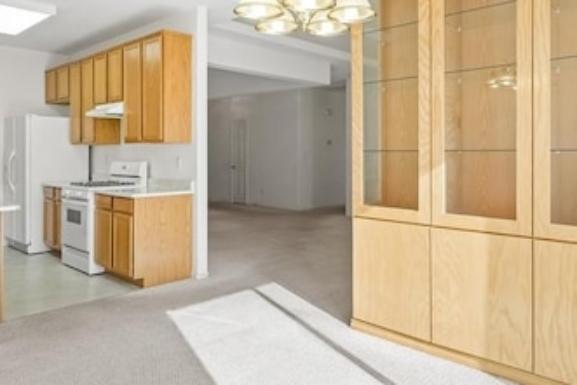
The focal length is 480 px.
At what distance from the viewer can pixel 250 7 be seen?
2.29 m

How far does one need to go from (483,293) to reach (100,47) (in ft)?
17.1

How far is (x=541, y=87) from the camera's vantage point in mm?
2494

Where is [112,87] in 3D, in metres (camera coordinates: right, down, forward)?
(-1.98, -1.19, 5.29)

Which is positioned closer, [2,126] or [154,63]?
[154,63]

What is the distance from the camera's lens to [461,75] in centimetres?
287

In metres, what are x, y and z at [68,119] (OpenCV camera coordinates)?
(-2.80, -0.95, 6.03)

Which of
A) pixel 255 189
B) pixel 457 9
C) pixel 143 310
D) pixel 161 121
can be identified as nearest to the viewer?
pixel 457 9

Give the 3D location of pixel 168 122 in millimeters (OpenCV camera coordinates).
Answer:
(-1171, -690, 4613)

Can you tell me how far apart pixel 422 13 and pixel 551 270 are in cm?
163

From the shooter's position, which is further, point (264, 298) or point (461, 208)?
point (264, 298)

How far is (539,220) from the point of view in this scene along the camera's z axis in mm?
2549

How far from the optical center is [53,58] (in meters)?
6.56

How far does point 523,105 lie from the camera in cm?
256

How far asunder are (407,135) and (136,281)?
9.27ft

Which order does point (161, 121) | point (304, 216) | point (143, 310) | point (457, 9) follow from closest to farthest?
1. point (457, 9)
2. point (143, 310)
3. point (161, 121)
4. point (304, 216)

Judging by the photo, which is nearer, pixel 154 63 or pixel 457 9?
pixel 457 9

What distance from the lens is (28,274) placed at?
4936 millimetres

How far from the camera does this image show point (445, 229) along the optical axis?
2.91 metres

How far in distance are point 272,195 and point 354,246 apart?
7.59 metres

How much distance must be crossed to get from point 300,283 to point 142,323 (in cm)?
163

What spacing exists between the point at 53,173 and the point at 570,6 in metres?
5.69

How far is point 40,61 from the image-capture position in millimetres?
6496
